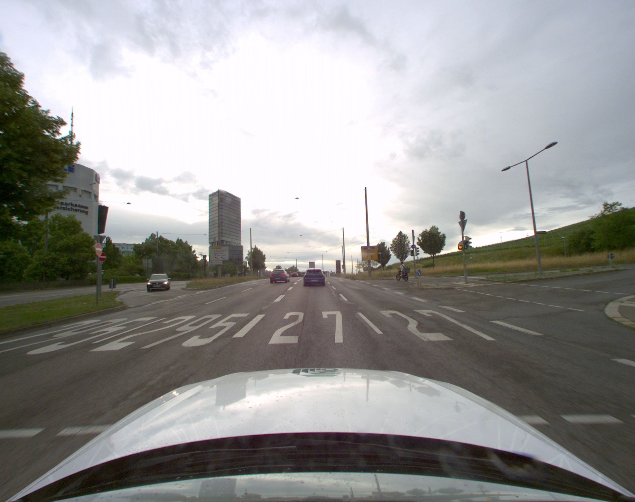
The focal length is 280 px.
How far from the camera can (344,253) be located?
66.3m

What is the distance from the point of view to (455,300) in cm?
1178

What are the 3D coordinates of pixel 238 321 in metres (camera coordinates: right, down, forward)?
(-2.30, 2.03, 8.01)

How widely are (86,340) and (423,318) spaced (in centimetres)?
870

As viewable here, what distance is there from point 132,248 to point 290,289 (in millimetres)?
58567

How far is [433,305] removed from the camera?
1050 centimetres

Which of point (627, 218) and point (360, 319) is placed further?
point (627, 218)

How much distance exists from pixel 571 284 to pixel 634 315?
8.05 metres

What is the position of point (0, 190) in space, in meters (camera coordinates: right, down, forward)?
(-9.36, -1.75, 8.15)

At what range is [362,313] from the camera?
29.5 feet

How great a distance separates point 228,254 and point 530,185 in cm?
3042

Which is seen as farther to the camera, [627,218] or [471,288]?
[627,218]

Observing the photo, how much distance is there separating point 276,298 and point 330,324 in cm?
669

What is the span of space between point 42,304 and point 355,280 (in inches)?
959

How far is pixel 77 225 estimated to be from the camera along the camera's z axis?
1231 cm

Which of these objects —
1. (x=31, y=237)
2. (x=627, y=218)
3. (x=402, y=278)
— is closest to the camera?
(x=31, y=237)

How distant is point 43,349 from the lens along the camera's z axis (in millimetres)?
5790

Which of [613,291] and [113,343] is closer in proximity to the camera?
[113,343]

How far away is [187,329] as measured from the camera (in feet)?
23.8

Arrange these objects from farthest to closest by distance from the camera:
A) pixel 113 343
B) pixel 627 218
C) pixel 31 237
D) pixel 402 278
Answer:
pixel 627 218
pixel 402 278
pixel 31 237
pixel 113 343

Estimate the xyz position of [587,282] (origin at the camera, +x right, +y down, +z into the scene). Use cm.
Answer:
(1346, 158, 1428)

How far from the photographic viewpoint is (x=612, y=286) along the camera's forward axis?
41.0 ft

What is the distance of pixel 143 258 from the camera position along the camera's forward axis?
5687cm
